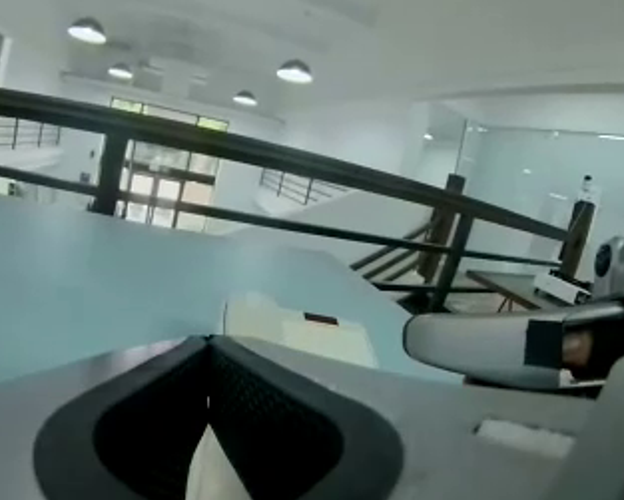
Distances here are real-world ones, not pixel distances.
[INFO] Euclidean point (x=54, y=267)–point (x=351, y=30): 5.56 meters
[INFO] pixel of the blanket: Not in the image
